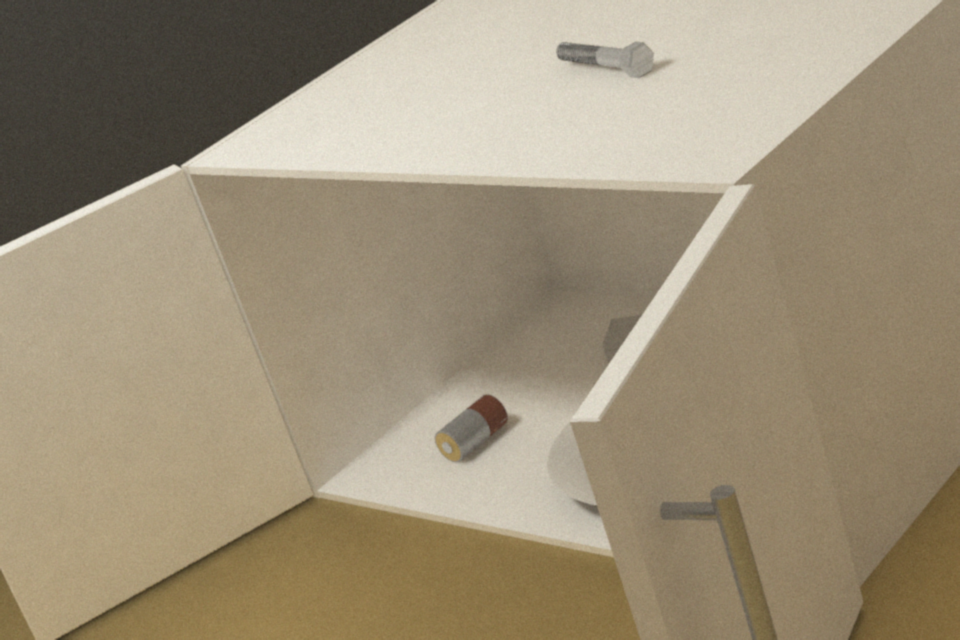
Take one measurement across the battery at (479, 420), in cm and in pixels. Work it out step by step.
Physical span ~ 5.5 cm
Opposite edges: (441, 452), (501, 403)
Span in pixels = sqrt((501 - 441)**2 + (452 - 403)**2) = 77 px
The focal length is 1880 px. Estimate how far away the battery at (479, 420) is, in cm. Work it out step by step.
Distance from the camera = focal length * physical span / span in pixels = 1880 * 5.5 / 77 = 134.3 cm
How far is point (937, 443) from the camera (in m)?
1.117
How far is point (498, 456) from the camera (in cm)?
130.6
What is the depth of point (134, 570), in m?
1.289
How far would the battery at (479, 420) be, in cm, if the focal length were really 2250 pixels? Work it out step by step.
Distance from the camera = focal length * physical span / span in pixels = 2250 * 5.5 / 77 = 160.7 cm
